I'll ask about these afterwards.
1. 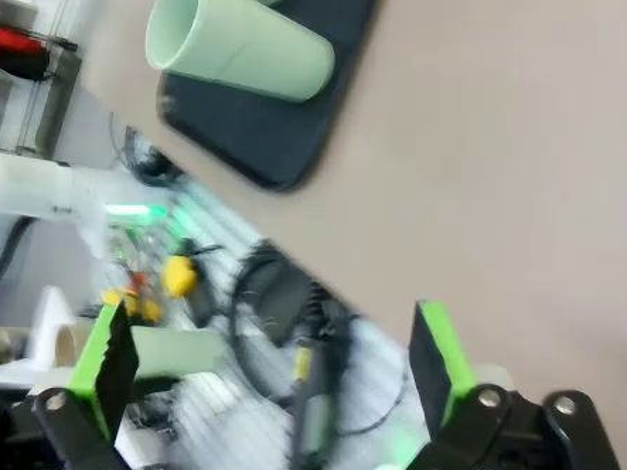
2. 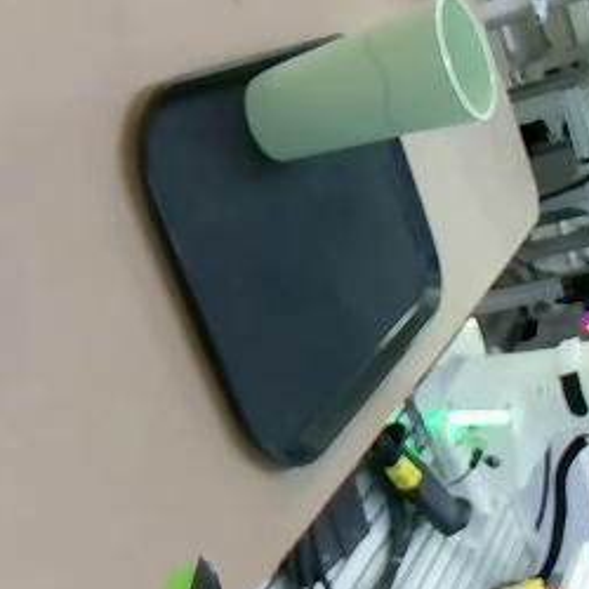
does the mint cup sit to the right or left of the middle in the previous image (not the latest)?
Left
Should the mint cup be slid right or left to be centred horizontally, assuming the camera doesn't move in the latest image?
Left
